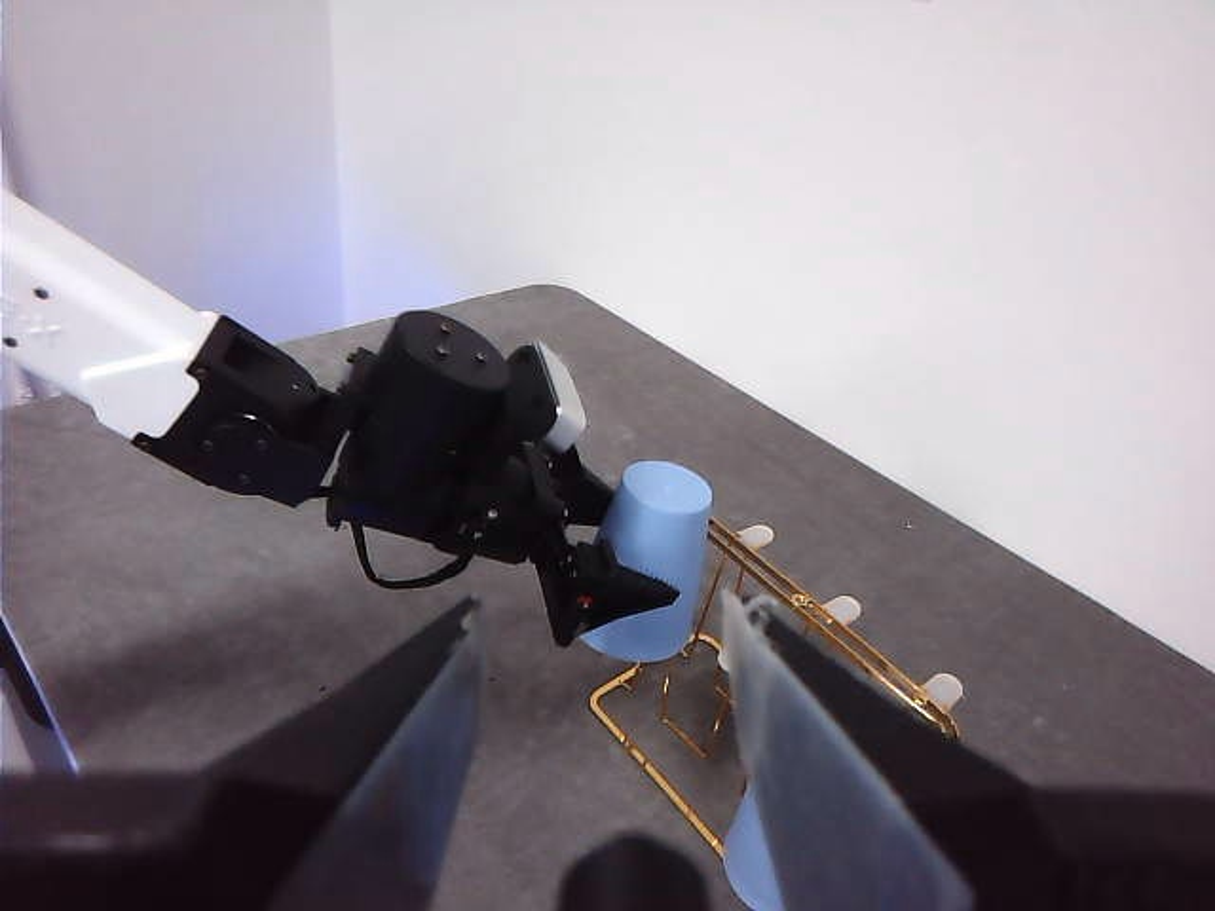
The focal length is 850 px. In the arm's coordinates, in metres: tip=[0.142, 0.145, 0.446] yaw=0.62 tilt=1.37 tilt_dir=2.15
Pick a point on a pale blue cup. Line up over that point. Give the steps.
Pale blue cup: at (655, 522)
Spot straight below the gripper: below the image
Offset right in the image ≈ 0.048 m
Offset up in the image ≈ 0.253 m
Image right, in the arm's axes = (cos(yaw), sin(yaw)) = (cos(0.62), sin(0.62)) = (0.814, 0.581)
Image up, in the arm's axes = (-sin(yaw), cos(yaw)) = (-0.581, 0.814)
Move = offset right * image right + offset up * image up = 0.048 * (0.814, 0.581) + 0.253 * (-0.581, 0.814) = (-0.108, 0.234) m
New position = tip + move = (0.142, 0.145) + (-0.108, 0.234) = (0.034, 0.379) m
Distance to move = sqrt((-0.108)^2 + 0.234^2) = 0.258 m
Lined up before moving (within 0.02 m)? 0.258 >= 0.02, so no
